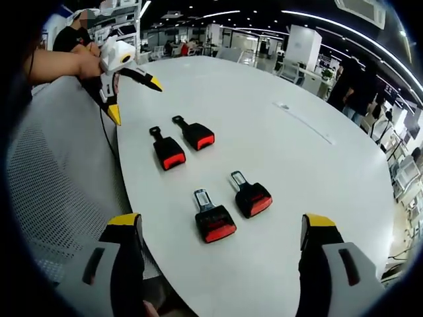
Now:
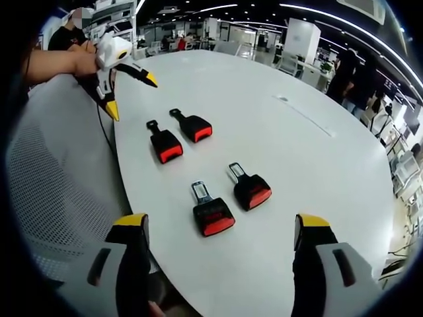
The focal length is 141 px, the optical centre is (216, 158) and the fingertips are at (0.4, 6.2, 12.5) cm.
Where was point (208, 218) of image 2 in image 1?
[210, 225]
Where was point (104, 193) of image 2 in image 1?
[106, 197]
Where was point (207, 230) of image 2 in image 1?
[208, 236]
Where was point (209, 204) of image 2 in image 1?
[211, 211]
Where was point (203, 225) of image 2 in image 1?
[205, 232]
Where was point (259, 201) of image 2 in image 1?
[260, 209]
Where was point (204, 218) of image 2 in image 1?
[206, 225]
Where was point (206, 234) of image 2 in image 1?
[208, 241]
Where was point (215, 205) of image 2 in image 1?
[217, 212]
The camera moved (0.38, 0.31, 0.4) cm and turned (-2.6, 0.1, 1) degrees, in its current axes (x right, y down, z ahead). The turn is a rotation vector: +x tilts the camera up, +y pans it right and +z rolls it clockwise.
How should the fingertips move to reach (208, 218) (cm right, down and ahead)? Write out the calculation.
In image 1: (210, 225)
Lens distortion: small
With the camera's turn undone = (210, 225) rotated by (2.6, -0.1, -1) degrees = (211, 217)
Parallax in x = 211 - 208 = 3 px, too small to triangulate
Estimated depth ≈ 18.2 cm
Right of the camera ≈ -1.0 cm
Down from the camera ≈ 8.3 cm
Offset = (right, down, depth) - fingertips = (-1.0, 8.3, 18.2) - (0.4, 6.2, 12.5) = (-1.4, 2.1, 5.7) cm
Is that point where the fingertips would close? no
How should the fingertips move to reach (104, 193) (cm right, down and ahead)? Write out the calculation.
In image 1: (106, 197)
Lens distortion: too large to triangulate
Estimated depth ≈ 19.1 cm
Right of the camera ≈ -20.4 cm
Down from the camera ≈ 6.4 cm
Offset = (right, down, depth) - fingertips = (-20.4, 6.4, 19.1) - (0.4, 6.2, 12.5) = (-20.8, 0.2, 6.6) cm
Is that point where the fingertips would close? no
